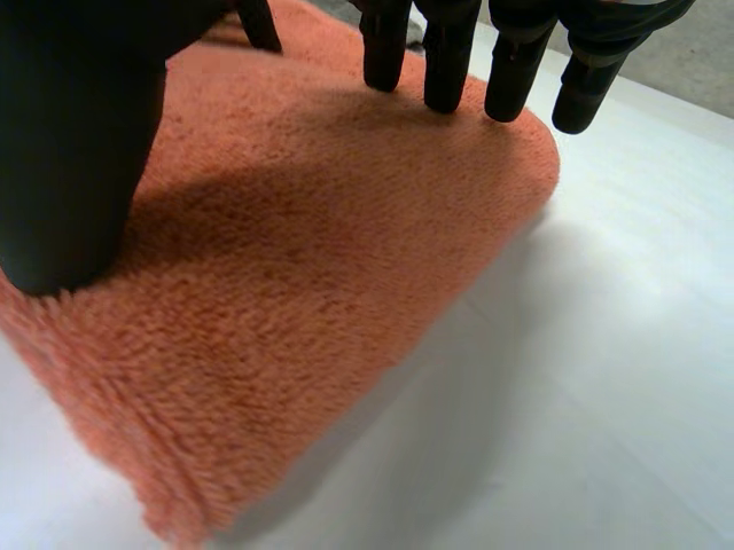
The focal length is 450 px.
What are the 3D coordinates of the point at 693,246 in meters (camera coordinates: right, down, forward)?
(0.165, -0.012, 0.224)

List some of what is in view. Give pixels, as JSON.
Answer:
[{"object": "orange towel", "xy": [322, 298]}]

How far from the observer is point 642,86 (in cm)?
56.5

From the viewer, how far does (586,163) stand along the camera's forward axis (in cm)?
28.8

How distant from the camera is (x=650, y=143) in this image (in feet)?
1.161

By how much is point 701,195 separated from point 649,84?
381 millimetres

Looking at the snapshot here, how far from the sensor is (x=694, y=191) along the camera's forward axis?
0.286 metres

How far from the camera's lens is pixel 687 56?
1.755 feet

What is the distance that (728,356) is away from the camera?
0.166 m

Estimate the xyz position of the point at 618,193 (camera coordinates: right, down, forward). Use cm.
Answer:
(14.8, -4.5, 26.0)

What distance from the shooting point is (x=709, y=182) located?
12.08 inches

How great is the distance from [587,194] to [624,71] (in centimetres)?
46.2

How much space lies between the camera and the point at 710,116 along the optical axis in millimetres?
502
